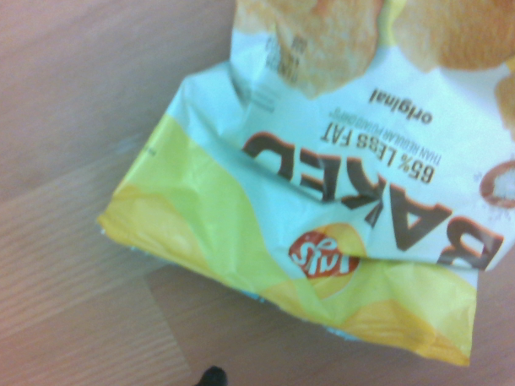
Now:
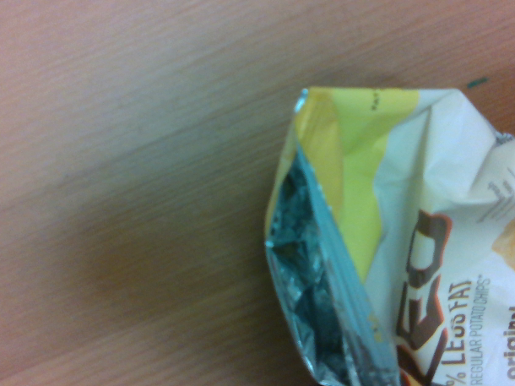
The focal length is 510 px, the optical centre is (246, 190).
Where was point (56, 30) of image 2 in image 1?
out of view
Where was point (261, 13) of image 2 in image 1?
out of view
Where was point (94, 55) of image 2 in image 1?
out of view
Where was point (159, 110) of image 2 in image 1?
out of view
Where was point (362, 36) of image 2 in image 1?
out of view
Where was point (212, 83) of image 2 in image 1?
out of view
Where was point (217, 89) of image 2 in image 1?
out of view
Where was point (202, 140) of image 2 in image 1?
out of view
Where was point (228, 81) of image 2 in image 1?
out of view
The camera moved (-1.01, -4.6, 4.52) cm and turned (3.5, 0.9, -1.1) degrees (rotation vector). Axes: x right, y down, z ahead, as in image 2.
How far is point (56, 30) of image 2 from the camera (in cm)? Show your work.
Same point in image 1: out of view, so can't triangulate
Depth by eye ≈ 10.6 cm
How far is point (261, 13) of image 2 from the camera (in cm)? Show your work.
Same point in image 1: out of view, so can't triangulate
Depth by eye ≈ 10.8 cm
